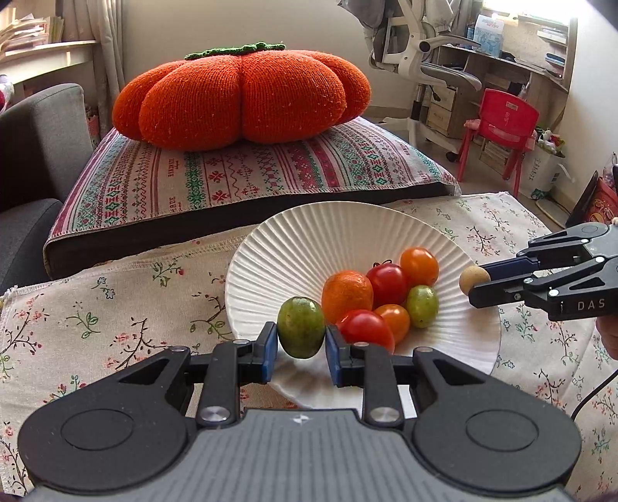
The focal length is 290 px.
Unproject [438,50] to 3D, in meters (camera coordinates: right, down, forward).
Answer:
(1.040, -1.607, 1.526)

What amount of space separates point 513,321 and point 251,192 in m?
0.31

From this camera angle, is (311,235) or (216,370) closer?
(216,370)

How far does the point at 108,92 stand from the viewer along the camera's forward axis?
1.19m

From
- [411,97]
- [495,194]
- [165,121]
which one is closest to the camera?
[165,121]

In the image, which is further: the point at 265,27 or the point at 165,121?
the point at 265,27

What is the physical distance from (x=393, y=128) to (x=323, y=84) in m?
1.47

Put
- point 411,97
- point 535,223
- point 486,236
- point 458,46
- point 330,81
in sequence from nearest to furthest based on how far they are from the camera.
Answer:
point 330,81 < point 486,236 < point 535,223 < point 458,46 < point 411,97

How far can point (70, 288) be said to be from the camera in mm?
197

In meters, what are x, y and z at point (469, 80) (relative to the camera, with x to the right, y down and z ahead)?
(0.840, -0.912, 1.029)

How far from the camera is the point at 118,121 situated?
0.28 metres

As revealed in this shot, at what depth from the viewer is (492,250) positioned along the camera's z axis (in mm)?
319

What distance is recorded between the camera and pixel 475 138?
5.227 feet

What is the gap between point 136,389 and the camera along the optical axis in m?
0.06

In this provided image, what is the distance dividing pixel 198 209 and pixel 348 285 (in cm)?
17.3

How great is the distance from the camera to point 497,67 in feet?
4.19

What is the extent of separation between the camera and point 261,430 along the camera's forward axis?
0.05 m

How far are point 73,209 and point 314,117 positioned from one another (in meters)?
0.28

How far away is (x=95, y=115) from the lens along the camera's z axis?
4.079 feet

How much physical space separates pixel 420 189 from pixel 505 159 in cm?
151.7

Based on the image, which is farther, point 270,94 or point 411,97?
point 411,97

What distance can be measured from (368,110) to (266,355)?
223.6 centimetres

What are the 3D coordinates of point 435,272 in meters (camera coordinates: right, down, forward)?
(0.112, 0.007, 0.221)
